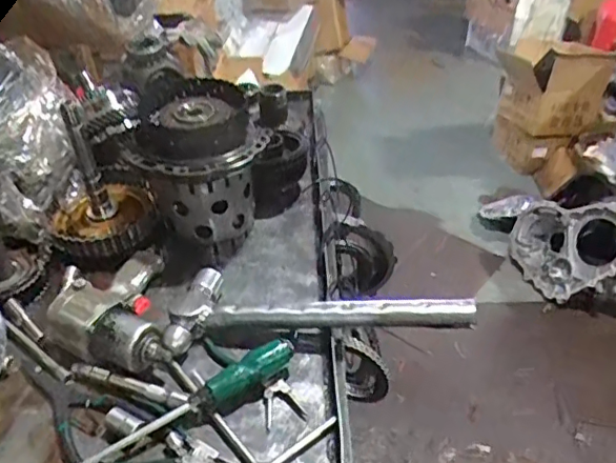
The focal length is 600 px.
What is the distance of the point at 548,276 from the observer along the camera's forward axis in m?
1.914

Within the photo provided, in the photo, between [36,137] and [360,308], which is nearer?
[360,308]

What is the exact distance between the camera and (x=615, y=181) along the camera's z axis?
2.047m

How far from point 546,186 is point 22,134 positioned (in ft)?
7.020

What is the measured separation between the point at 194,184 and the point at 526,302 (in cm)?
136.9

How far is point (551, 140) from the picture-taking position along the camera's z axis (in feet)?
7.174

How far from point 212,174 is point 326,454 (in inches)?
15.16

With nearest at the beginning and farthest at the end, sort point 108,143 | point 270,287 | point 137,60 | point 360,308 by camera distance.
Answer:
point 360,308
point 270,287
point 108,143
point 137,60

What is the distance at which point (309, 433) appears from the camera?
2.164 feet

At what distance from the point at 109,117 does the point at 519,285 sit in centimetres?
143.7

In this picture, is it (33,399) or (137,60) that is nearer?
(33,399)

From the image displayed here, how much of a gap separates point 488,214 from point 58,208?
1.683m

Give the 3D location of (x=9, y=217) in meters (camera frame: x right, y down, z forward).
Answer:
(-0.423, -0.020, 0.854)

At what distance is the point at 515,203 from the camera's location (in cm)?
220.2

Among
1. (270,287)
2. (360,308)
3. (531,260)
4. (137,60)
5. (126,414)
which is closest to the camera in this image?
(126,414)

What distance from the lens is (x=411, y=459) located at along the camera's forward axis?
1.516 meters

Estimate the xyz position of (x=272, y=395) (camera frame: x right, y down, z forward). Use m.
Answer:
(-0.041, 0.188, 0.693)

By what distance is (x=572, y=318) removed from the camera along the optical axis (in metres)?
1.805

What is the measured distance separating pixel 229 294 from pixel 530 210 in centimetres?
150.7

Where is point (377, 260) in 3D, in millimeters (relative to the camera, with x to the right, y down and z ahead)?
(133, 55, 1147)

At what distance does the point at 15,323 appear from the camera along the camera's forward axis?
786mm

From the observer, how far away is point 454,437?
5.141 feet

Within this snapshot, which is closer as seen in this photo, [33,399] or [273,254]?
[33,399]
